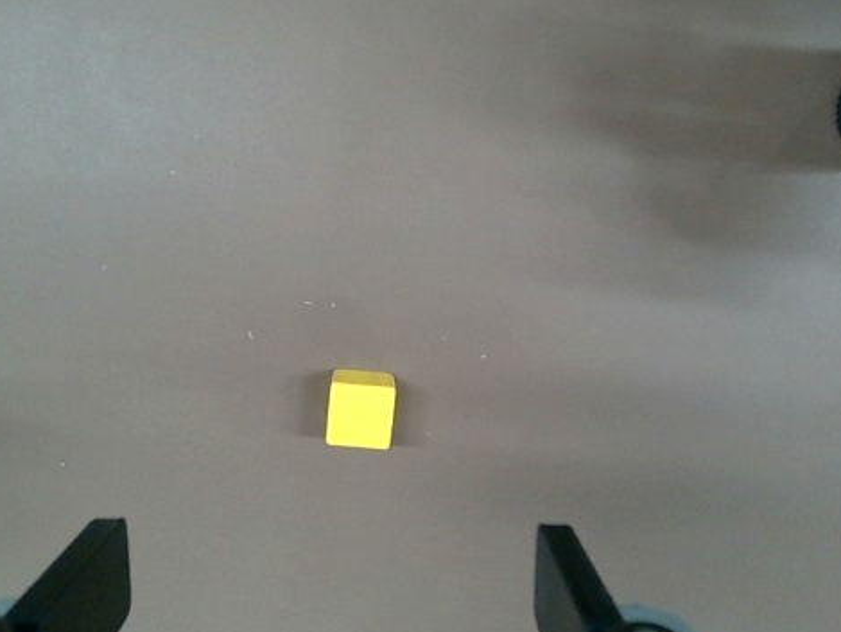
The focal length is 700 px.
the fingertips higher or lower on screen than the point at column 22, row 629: higher
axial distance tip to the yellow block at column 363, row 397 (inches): 14
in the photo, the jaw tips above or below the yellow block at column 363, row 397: below
